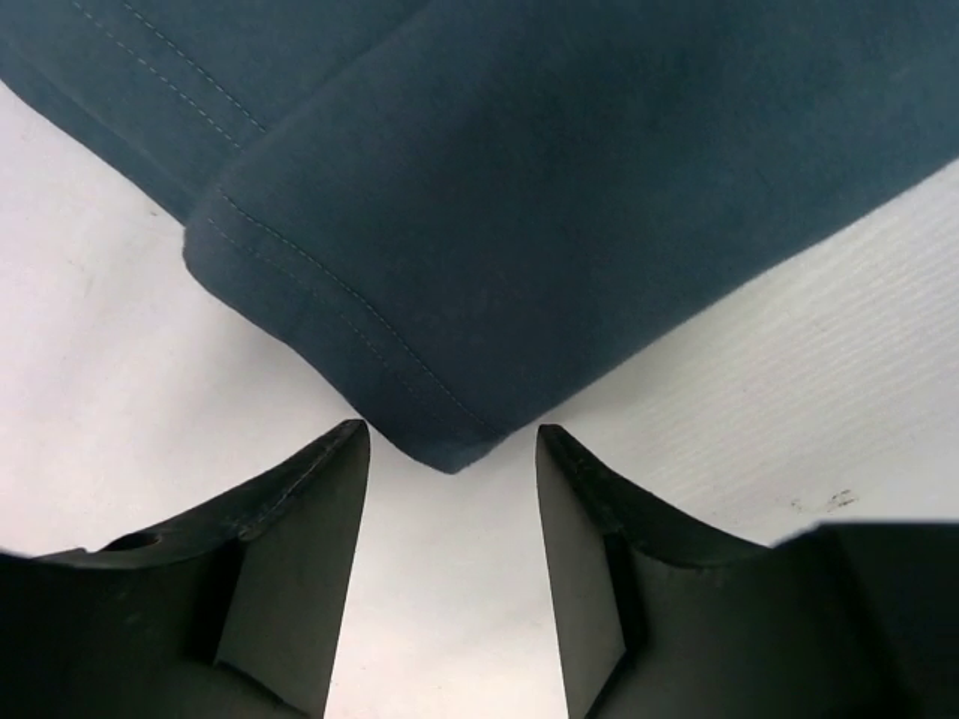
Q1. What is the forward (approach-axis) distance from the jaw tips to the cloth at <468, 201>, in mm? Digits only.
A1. 22

